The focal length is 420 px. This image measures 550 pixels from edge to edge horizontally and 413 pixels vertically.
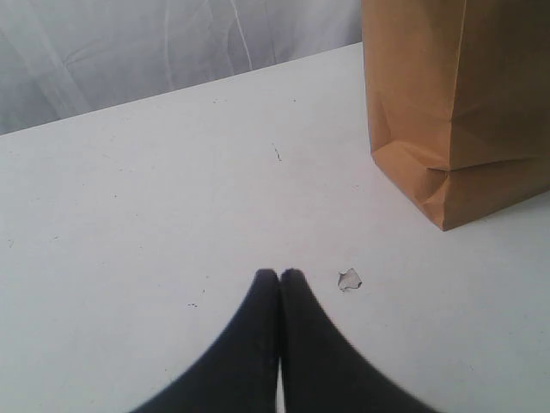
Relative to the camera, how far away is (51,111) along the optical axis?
0.785 metres

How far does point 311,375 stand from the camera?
0.069 meters

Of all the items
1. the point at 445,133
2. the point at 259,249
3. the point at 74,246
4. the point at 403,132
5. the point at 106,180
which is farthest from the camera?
the point at 106,180

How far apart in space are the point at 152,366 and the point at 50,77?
598mm

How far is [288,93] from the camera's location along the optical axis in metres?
0.666

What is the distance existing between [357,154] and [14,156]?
53.3 centimetres

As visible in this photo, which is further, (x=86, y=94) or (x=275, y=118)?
(x=86, y=94)

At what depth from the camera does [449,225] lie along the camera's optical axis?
0.400m

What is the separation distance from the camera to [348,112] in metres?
0.594

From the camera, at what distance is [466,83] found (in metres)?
0.296

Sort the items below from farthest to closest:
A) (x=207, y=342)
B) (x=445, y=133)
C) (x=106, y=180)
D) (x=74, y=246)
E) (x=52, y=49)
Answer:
(x=52, y=49) > (x=106, y=180) > (x=74, y=246) > (x=207, y=342) > (x=445, y=133)

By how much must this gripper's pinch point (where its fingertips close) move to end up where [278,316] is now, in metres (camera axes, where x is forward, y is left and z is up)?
(-0.028, 0.000, 0.004)

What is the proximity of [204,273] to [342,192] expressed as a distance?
175 mm

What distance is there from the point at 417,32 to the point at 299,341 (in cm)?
27.8

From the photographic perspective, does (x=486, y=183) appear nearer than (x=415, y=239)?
Yes

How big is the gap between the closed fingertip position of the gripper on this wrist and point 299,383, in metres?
0.052

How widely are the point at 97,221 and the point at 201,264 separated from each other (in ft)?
0.540

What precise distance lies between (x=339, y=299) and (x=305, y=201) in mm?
133

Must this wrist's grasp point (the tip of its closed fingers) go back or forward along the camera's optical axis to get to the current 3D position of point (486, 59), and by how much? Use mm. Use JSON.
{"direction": "forward", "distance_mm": 166}

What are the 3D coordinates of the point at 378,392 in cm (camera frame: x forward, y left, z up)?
(6.4, -1.6, -3.1)

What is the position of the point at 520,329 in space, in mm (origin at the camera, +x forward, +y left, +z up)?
(323, -187, -107)

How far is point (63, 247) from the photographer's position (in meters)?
0.485

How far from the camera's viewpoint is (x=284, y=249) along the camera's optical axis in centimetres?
42.5

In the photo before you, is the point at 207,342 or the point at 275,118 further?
the point at 275,118

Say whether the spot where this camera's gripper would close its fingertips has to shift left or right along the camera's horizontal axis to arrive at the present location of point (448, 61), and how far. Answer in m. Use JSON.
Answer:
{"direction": "right", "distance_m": 0.116}

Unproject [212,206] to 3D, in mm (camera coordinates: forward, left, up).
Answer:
(495, 71, -22)

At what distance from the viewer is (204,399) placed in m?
0.061
